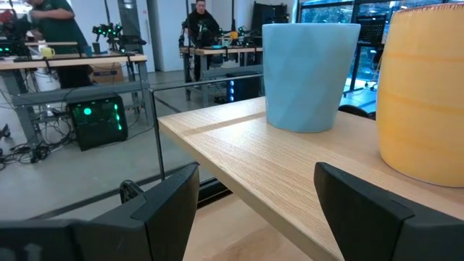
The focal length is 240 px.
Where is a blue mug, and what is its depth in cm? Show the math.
Position in the image: (308, 72)
Opposite edges: (311, 23), (311, 132)
Apparent span = 132 − 23 = 109 px
Actual span ≈ 9.9 cm
Depth = focal length × actual span ÷ apparent span = 240 × 9.9 ÷ 109 = 21.8 cm
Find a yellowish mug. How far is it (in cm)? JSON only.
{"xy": [424, 94], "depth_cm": 13.6}
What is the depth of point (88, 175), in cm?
198.8
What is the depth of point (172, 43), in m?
4.744
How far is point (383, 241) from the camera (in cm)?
6.4
